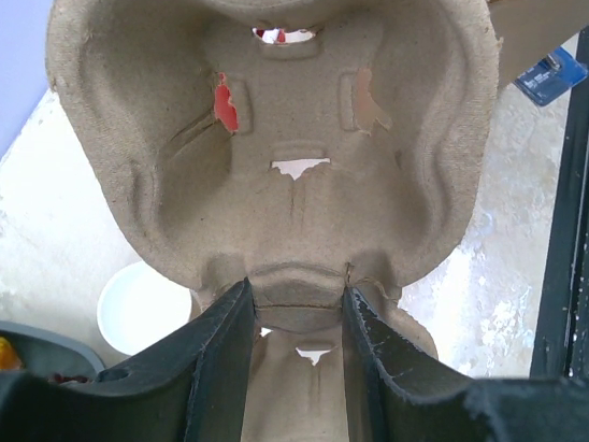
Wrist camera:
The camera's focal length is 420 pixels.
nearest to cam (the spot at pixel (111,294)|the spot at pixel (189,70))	The spot at pixel (189,70).
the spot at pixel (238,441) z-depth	11.6 cm.
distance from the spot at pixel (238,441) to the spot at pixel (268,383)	4.7 cm.
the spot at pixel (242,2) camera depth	8.9 cm.
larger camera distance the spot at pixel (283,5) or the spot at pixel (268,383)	The spot at pixel (268,383).
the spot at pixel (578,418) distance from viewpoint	3.0 cm.
